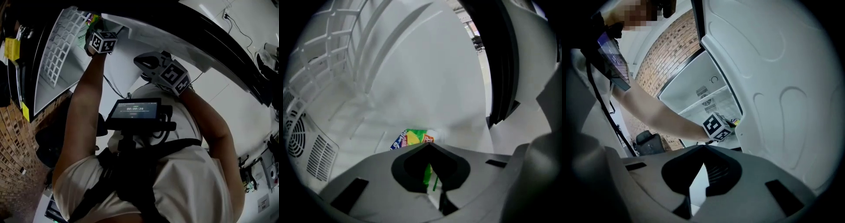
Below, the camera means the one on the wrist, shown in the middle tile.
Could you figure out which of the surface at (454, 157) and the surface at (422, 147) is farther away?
surface at (422, 147)
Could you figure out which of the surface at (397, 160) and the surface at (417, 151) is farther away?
surface at (417, 151)
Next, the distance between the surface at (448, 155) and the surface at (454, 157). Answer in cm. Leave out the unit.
0.8
